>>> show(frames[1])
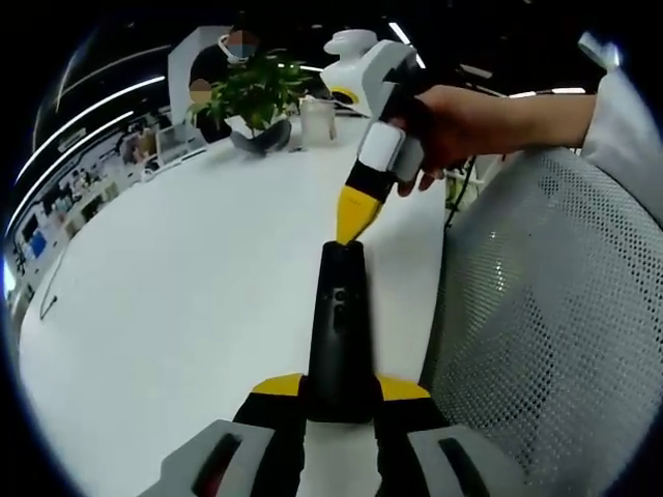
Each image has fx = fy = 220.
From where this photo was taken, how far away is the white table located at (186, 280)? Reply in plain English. The distance from the camera to the white table located at (186, 280) comes out to 18.6 cm.
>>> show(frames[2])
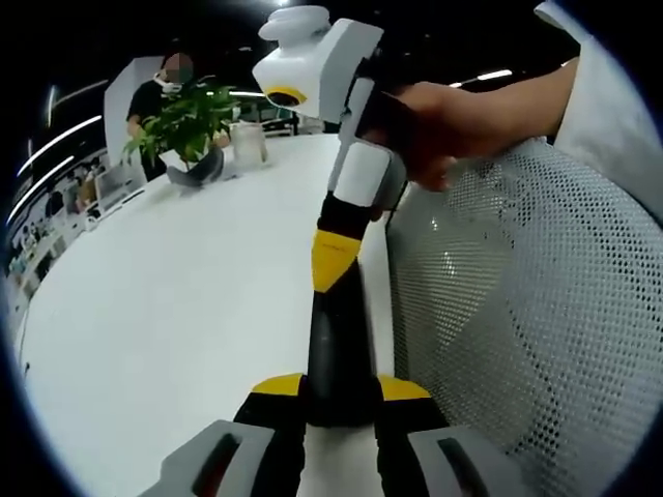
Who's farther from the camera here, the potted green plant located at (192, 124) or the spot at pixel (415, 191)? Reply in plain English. Of the two, the potted green plant located at (192, 124) and the spot at pixel (415, 191), the farther is the potted green plant located at (192, 124).
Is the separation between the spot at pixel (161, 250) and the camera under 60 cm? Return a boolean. true
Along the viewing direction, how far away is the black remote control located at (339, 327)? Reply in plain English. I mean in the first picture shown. Seen from the camera, the black remote control located at (339, 327) lies at a depth of 13.2 cm.
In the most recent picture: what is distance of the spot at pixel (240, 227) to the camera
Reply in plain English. The z-distance from the camera to the spot at pixel (240, 227) is 27.7 cm.
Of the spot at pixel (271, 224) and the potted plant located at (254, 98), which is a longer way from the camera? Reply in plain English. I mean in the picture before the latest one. Between the potted plant located at (254, 98) and the spot at pixel (271, 224), the one that lies farther from the camera is the potted plant located at (254, 98).
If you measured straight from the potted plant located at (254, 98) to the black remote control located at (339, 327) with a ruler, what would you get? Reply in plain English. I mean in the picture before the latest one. The straight-line distance between the potted plant located at (254, 98) and the black remote control located at (339, 327) is 61.7 cm.
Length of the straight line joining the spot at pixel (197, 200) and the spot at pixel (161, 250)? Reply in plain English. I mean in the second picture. Taking depth into account, the spot at pixel (197, 200) and the spot at pixel (161, 250) are 19.6 cm apart.
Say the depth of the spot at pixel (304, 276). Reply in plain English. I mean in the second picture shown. The distance between the lens and the spot at pixel (304, 276) is 19.9 cm.
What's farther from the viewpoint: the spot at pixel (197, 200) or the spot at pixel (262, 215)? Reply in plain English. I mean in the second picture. Between the spot at pixel (262, 215) and the spot at pixel (197, 200), the one that lies farther from the camera is the spot at pixel (197, 200).
